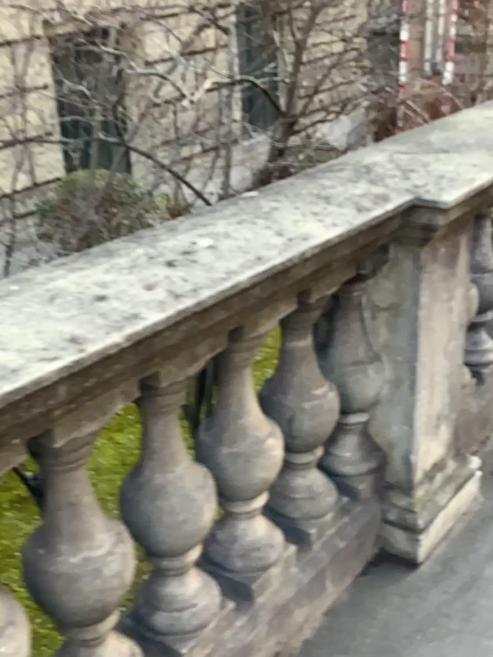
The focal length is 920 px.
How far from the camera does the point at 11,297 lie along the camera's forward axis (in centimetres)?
140

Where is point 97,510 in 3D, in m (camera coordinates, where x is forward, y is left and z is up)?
(1.99, 0.33, -0.40)

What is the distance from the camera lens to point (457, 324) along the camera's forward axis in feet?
9.30

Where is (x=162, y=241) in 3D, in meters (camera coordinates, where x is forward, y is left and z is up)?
(1.70, 0.15, 0.16)

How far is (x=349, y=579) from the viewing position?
2.38m

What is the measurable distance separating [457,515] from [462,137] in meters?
1.08

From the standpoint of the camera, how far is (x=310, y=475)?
7.23 ft

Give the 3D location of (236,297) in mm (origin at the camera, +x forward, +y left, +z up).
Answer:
(1601, 17, 53)

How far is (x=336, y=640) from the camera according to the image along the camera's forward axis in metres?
2.21

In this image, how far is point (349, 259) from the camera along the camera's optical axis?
1.95m

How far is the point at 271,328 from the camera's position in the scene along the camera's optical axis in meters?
2.05

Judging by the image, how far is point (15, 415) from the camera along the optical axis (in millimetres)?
1243

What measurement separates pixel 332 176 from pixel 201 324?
2.49 feet

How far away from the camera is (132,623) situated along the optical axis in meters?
1.82
